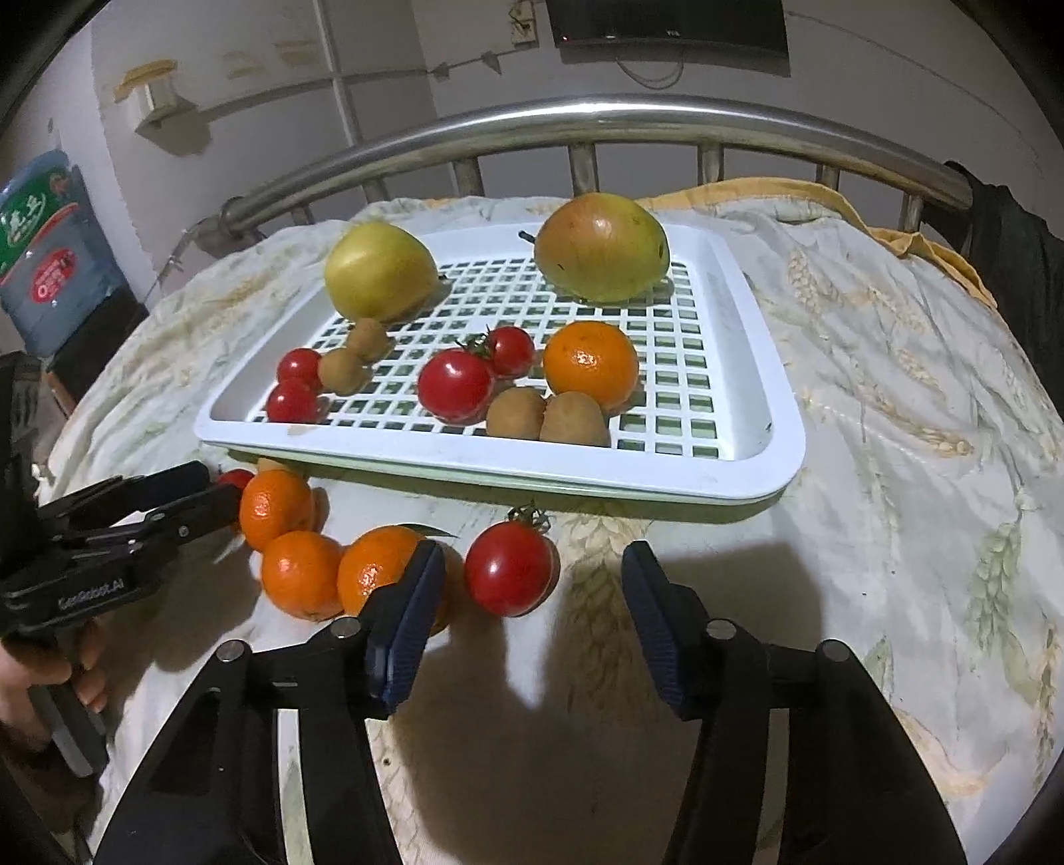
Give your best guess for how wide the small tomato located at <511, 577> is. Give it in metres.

0.032 metres

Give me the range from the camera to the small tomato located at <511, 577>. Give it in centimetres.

12.3 centimetres

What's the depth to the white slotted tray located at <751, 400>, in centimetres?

15.4 centimetres

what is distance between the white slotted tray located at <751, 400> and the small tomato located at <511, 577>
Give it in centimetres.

12.0 centimetres

